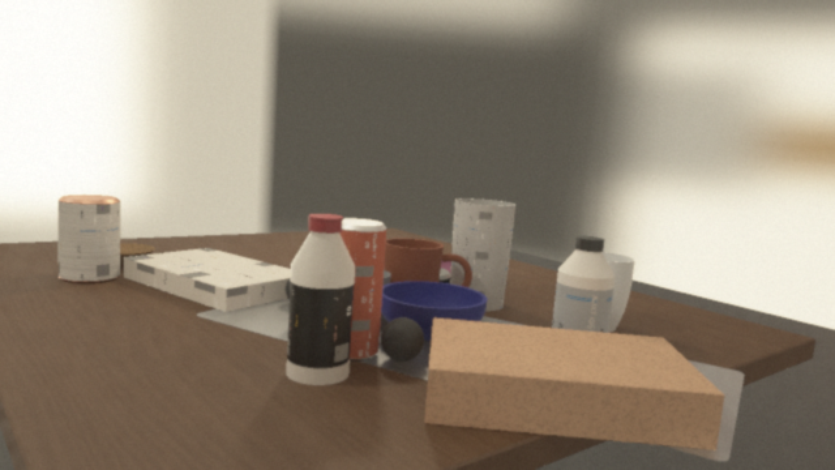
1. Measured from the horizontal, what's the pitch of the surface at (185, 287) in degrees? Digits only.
90
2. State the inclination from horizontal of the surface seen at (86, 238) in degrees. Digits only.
90
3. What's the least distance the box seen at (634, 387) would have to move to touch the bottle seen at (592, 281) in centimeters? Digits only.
5.4
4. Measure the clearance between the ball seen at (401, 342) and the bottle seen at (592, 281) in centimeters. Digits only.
15.9
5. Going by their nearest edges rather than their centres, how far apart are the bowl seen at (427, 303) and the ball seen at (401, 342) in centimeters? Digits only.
1.9
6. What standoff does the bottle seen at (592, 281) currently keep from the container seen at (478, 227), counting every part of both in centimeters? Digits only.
12.8
